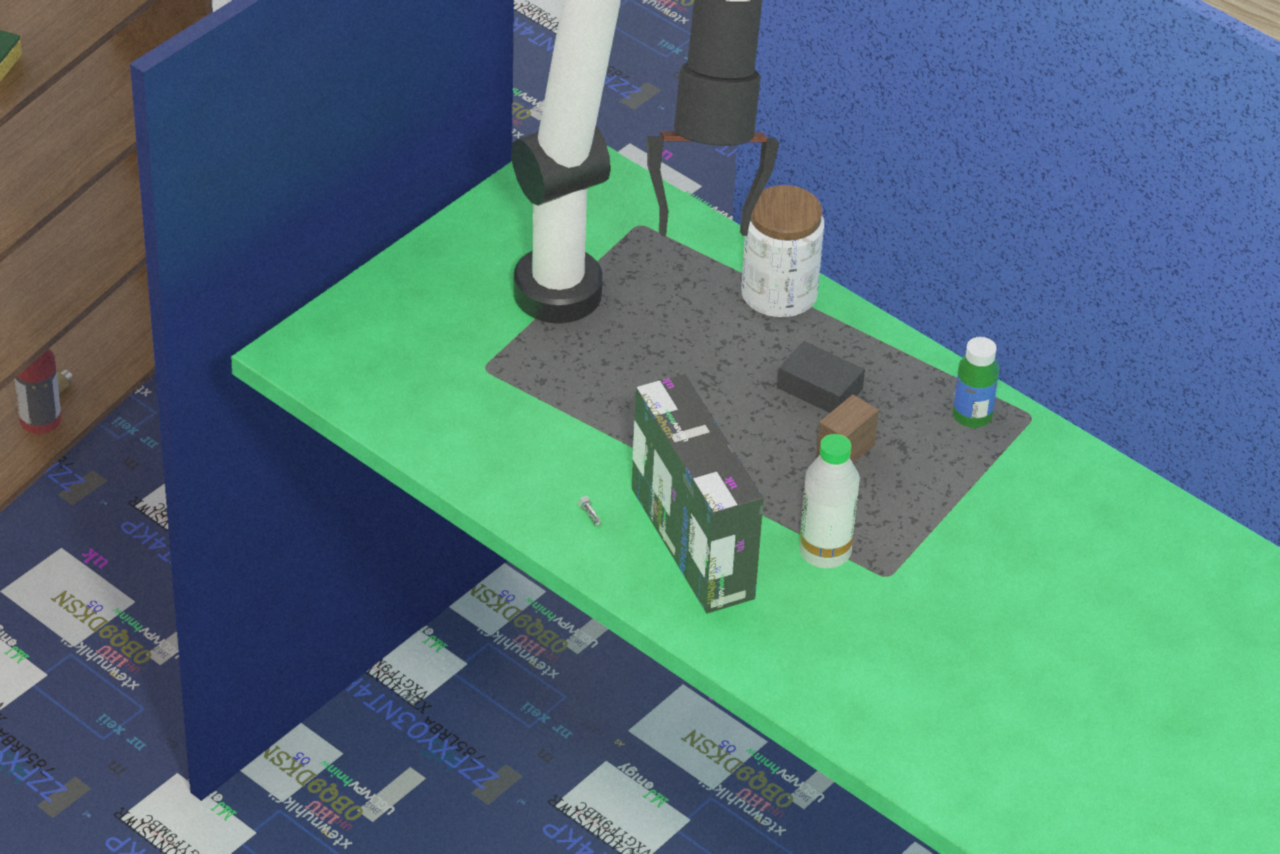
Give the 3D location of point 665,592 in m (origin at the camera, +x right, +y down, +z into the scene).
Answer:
(0.026, 0.166, 3.657)

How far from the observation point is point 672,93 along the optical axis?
549.3 centimetres

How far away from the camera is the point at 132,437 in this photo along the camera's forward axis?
16.189 feet

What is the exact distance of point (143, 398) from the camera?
4989 millimetres

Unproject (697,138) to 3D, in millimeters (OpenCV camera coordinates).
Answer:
(55, -277, 3500)

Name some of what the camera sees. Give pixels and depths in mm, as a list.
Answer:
- jar (783, 252): 3877 mm

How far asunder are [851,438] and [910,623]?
0.747 ft

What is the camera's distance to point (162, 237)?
12.610 feet

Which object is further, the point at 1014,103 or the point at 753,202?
the point at 1014,103

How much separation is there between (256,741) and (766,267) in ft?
3.40

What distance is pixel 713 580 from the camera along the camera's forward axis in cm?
360.5

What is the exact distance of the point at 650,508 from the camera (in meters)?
3.71

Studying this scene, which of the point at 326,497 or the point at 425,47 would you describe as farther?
the point at 326,497

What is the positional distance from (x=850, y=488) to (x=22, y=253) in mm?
1650

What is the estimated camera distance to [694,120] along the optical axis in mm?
3496

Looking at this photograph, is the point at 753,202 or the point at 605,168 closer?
the point at 753,202

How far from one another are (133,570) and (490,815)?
0.62 meters

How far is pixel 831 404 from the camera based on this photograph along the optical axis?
3837 millimetres
